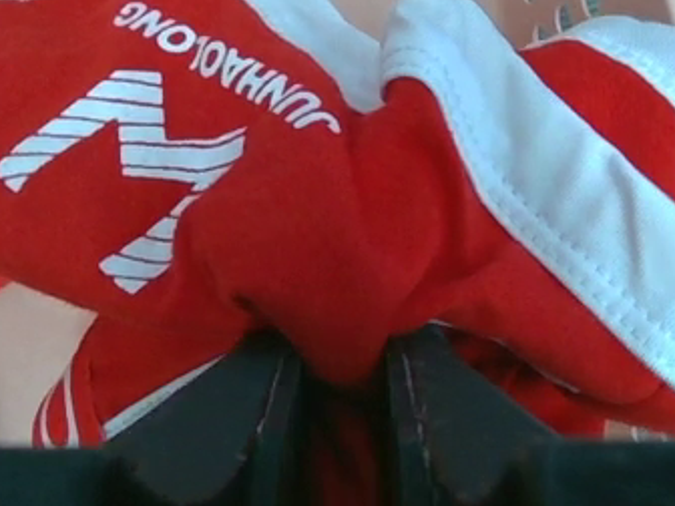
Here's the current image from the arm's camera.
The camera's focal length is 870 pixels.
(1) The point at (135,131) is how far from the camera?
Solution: 5.0 in or so.
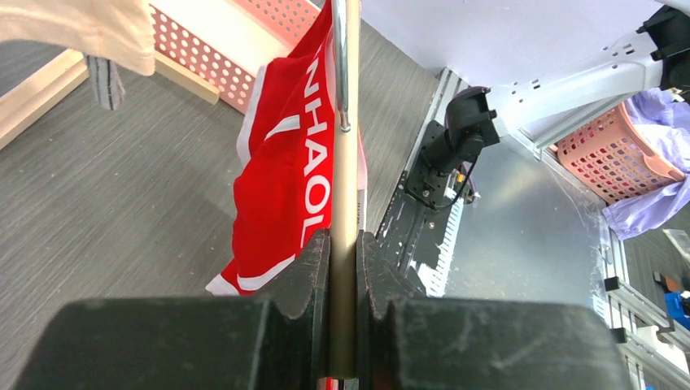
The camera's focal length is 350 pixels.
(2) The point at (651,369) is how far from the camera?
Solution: 26.1 in or so.
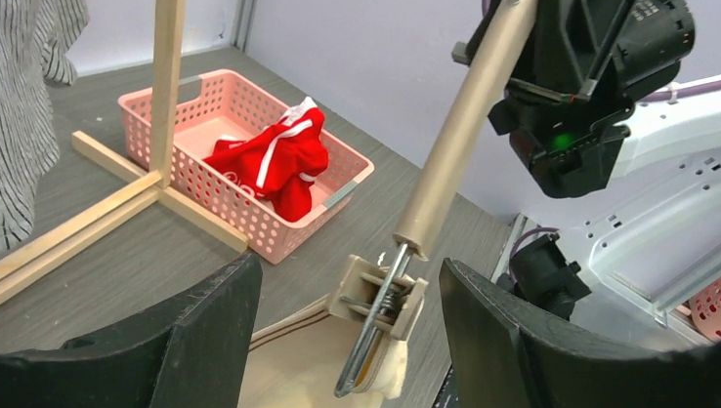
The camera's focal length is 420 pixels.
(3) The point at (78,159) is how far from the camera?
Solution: 21.4 in or so.
